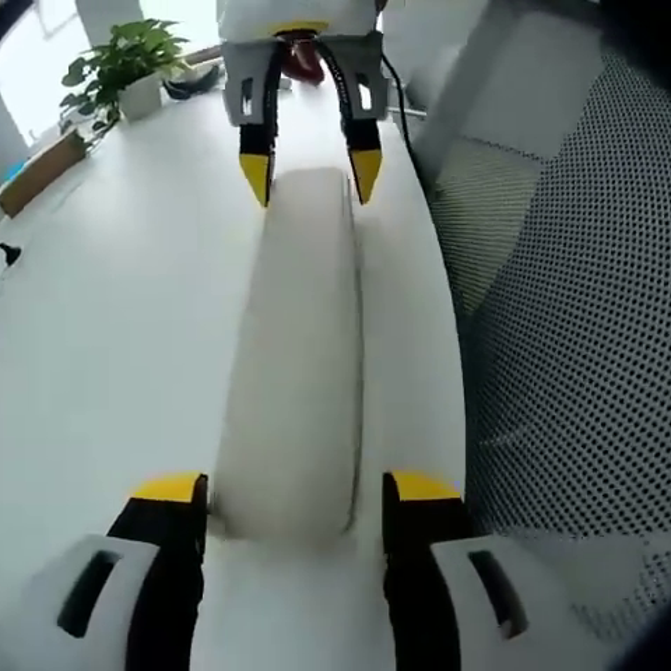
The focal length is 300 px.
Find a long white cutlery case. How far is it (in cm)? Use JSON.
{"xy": [294, 336], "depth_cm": 13.0}
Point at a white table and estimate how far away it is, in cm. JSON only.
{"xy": [105, 350], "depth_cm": 17.6}
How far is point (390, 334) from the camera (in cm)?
15.8
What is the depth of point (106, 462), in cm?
13.7
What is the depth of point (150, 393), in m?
0.16
